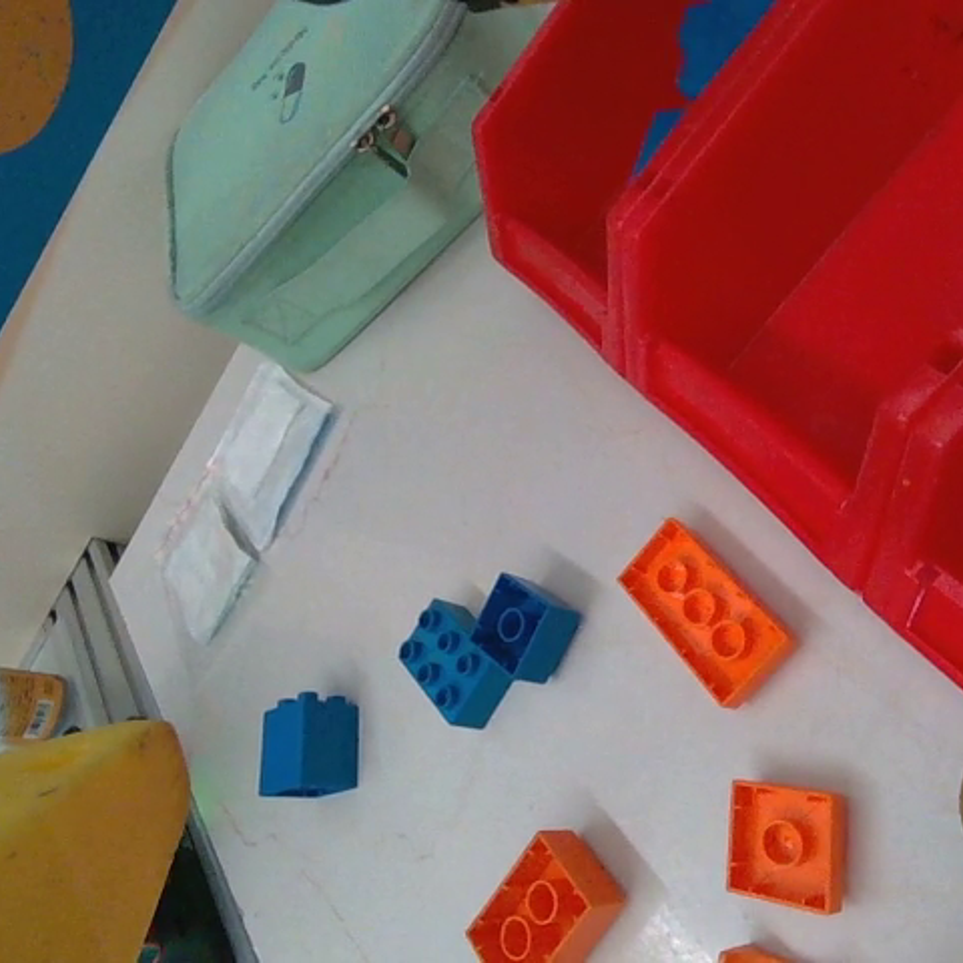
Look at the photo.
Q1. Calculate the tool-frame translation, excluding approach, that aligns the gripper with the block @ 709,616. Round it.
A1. Right by 0.05 m, down by 0.09 m

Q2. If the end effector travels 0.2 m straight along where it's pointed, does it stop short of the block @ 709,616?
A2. No

